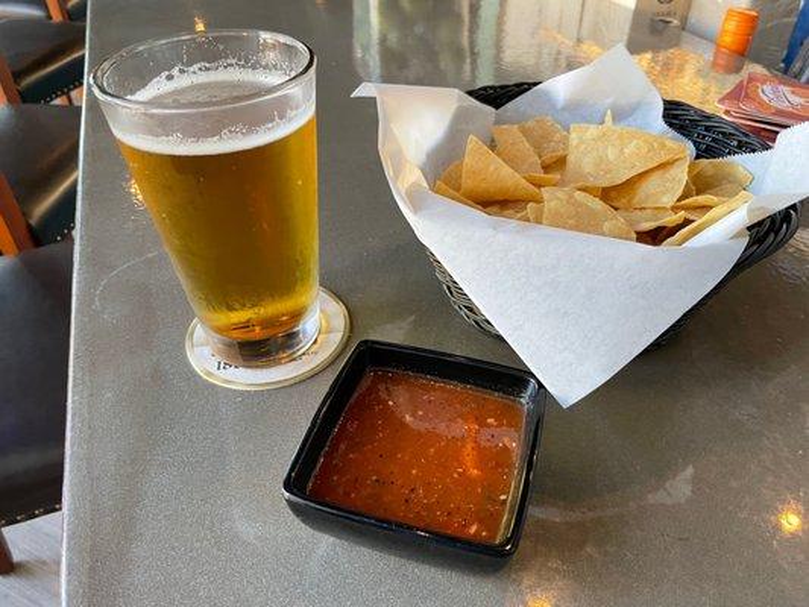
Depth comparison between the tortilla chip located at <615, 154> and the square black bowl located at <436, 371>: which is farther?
The tortilla chip.
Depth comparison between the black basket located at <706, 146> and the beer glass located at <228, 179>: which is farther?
The black basket.
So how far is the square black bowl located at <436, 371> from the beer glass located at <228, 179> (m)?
About 0.133 m.
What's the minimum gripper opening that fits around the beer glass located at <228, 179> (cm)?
About 8.4 cm.
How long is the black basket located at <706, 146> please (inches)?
About 8.9 in.
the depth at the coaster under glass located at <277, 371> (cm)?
About 52.0 cm.
